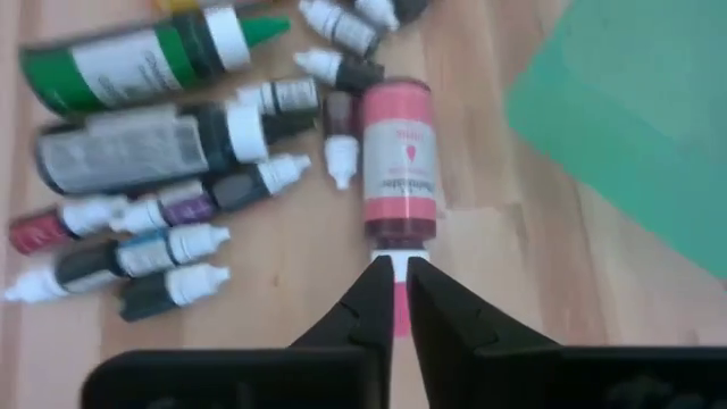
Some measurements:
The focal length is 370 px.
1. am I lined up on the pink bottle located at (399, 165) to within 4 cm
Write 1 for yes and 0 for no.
1
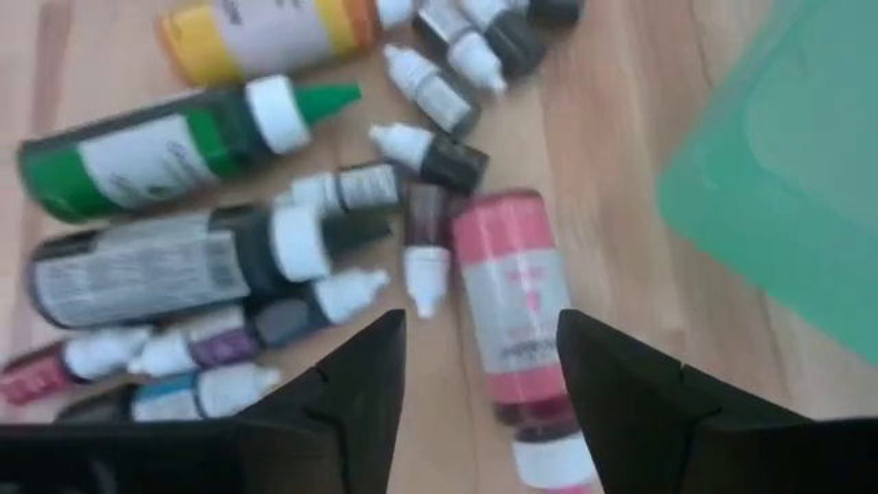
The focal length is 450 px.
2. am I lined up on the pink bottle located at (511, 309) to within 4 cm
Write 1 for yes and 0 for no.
1
